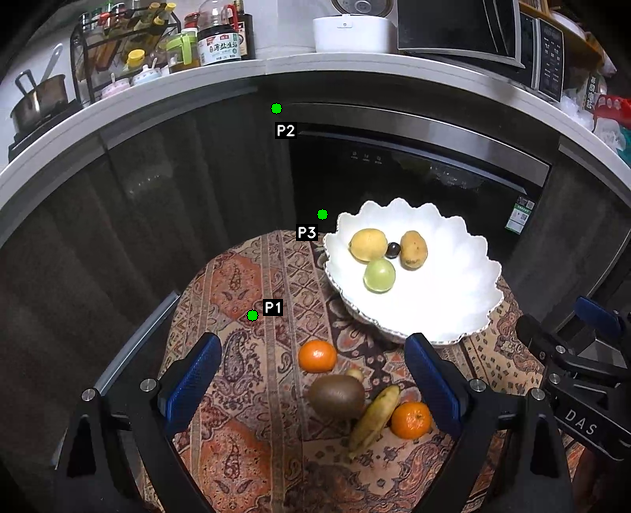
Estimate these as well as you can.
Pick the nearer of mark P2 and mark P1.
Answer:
mark P1
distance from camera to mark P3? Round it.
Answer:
about 66 cm
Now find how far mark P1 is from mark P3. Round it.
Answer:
about 40 cm
